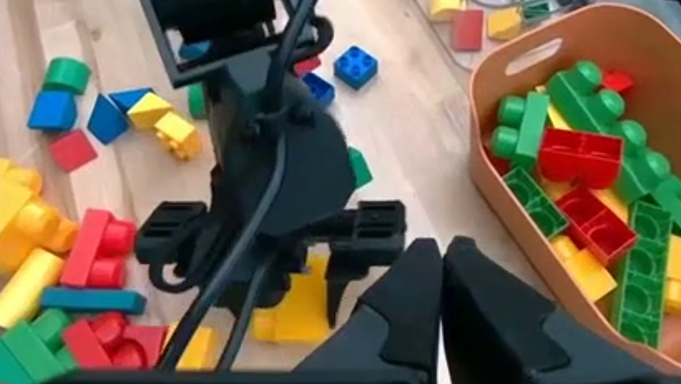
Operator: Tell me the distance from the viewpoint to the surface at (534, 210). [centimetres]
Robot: 43.9 centimetres
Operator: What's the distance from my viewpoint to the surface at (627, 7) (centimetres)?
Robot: 41.5 centimetres
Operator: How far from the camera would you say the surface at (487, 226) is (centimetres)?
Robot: 46.9 centimetres
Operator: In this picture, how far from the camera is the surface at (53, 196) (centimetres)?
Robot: 50.0 centimetres
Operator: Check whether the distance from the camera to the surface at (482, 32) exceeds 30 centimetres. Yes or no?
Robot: yes
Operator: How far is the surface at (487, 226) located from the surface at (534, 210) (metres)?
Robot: 0.046 metres
